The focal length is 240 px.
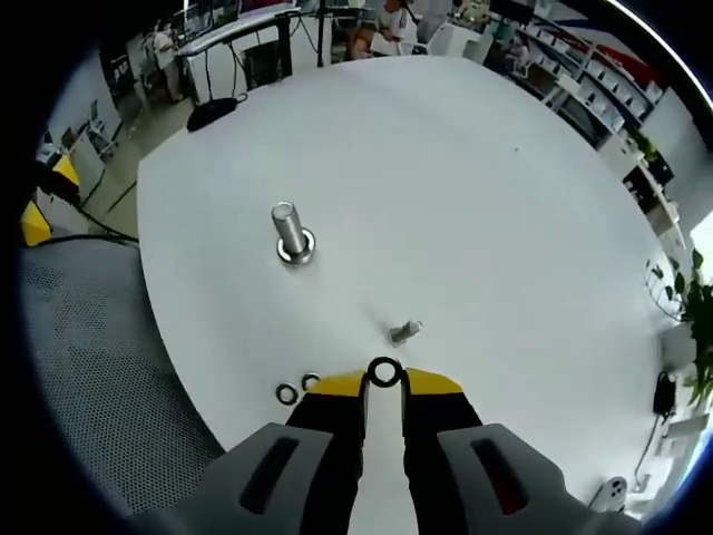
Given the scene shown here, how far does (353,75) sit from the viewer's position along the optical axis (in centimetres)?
41.0

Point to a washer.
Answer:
[384,372]

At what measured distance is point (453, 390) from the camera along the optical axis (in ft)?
0.265

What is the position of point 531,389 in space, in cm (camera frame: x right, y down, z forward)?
(17.0, 13.1, 18.5)

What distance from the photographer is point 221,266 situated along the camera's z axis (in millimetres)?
205

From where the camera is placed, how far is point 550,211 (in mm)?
293

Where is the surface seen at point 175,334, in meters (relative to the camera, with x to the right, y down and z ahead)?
(-0.202, 0.069, 0.171)

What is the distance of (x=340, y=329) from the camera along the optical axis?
196 mm

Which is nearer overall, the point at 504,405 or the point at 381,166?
the point at 504,405

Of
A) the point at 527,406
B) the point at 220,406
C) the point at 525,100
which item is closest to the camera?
the point at 220,406

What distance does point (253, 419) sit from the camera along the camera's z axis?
0.504 feet

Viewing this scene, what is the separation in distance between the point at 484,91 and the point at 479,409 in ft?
2.374

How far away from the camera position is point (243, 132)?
0.296 m

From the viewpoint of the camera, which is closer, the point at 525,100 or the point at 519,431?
the point at 519,431

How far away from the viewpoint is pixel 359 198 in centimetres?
25.3

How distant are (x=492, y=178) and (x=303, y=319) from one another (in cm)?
31.3

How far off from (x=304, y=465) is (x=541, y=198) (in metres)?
0.424

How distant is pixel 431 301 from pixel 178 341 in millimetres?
258
